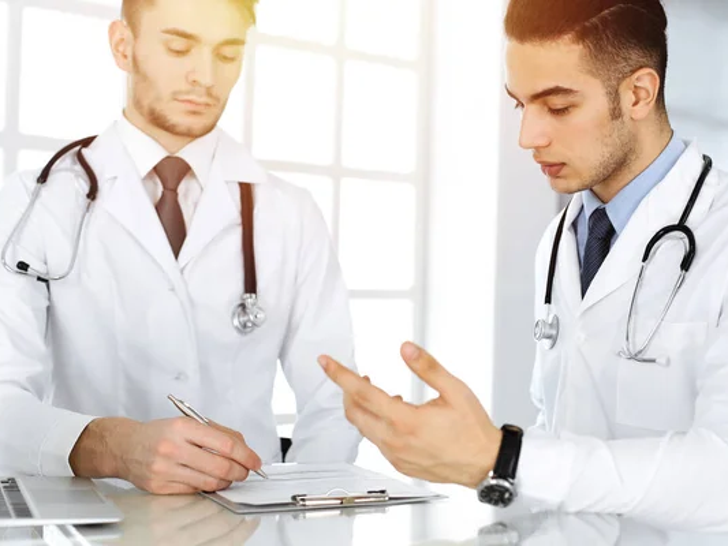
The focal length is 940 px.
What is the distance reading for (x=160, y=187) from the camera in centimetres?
174

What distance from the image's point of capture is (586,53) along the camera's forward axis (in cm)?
146

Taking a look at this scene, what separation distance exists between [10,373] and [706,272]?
41.6 inches

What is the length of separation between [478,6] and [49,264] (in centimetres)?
156

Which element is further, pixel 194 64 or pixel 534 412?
pixel 534 412

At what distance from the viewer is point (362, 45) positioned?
2.78 m

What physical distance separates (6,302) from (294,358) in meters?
0.51

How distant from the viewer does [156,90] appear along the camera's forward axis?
1.79 metres

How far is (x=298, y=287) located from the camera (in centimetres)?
177

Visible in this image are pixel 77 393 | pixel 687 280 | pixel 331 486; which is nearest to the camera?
pixel 331 486

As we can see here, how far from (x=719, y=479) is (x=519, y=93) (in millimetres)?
706

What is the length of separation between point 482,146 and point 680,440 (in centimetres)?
172

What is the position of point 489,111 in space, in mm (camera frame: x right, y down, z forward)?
(351, -452, 2633)

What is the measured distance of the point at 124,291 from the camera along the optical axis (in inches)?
64.7

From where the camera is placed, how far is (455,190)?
2741 mm

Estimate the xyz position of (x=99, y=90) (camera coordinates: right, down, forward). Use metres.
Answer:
(-0.65, -0.45, 2.31)

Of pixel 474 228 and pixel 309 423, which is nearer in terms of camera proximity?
pixel 309 423

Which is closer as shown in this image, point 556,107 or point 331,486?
point 331,486

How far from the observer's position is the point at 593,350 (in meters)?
1.44

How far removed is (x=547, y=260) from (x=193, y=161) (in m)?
0.68

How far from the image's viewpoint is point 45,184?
1675mm

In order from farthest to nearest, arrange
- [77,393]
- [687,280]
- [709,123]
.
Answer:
[709,123]
[77,393]
[687,280]

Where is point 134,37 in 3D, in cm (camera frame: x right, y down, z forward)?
(-45, -46, 184)
